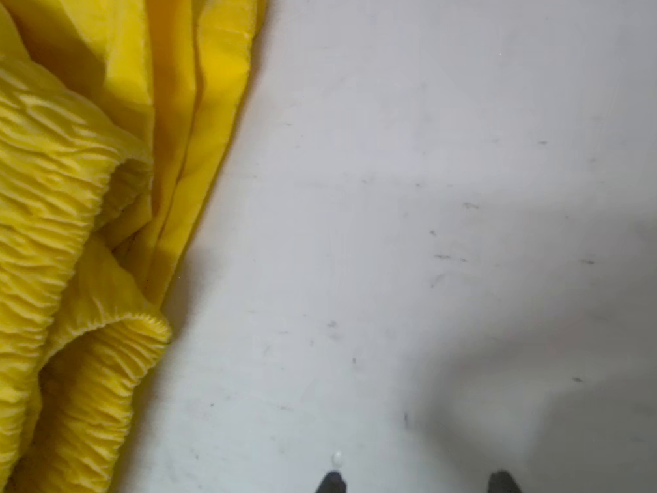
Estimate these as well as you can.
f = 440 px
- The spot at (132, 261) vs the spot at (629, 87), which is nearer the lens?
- The spot at (629, 87).
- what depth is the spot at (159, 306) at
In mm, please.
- 163 mm.
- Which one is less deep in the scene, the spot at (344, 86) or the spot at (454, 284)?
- The spot at (454, 284).
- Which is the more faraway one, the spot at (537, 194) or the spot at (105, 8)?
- The spot at (105, 8).
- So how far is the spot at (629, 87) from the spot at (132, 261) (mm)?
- 162 mm.
